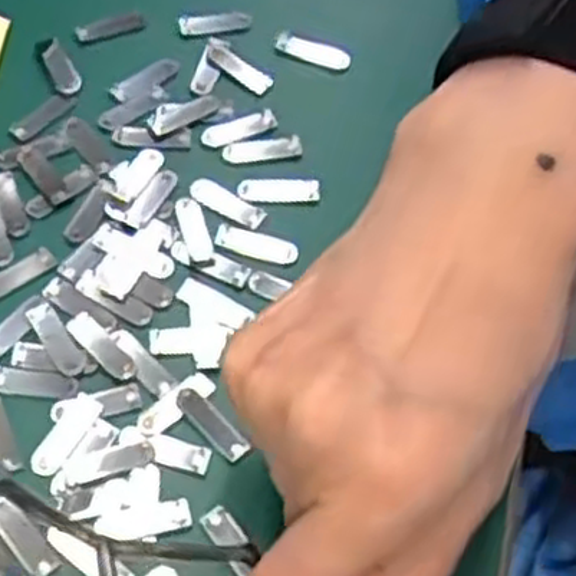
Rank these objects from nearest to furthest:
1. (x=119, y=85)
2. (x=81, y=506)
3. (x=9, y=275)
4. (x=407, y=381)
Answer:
1. (x=407, y=381)
2. (x=81, y=506)
3. (x=9, y=275)
4. (x=119, y=85)

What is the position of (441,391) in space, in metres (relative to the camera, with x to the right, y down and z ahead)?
(0.033, 0.023, 0.225)

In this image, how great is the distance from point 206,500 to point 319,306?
80 mm

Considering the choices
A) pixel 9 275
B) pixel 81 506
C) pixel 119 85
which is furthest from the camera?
pixel 119 85

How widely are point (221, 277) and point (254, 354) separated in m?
0.091

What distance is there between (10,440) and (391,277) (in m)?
0.128

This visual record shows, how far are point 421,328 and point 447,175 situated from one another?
0.044 meters

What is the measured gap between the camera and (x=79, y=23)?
381mm

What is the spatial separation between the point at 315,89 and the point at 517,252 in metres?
0.155

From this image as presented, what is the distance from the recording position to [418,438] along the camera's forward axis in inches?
8.65

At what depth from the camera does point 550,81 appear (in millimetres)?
255

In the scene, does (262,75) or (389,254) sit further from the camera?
(262,75)

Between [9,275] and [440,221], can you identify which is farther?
[9,275]

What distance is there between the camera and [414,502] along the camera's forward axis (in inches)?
8.51

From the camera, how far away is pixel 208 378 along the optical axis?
12.26 inches

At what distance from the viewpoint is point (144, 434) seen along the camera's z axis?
298 mm

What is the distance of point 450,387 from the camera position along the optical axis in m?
0.226

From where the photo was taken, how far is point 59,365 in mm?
307

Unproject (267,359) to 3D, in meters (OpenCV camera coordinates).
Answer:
(-0.005, 0.017, 0.238)

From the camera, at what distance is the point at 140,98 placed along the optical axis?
0.367 meters

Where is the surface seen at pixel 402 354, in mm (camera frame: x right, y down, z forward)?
(25, 15, 225)

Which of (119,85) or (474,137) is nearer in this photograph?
(474,137)

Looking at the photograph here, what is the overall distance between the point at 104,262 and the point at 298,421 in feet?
0.422
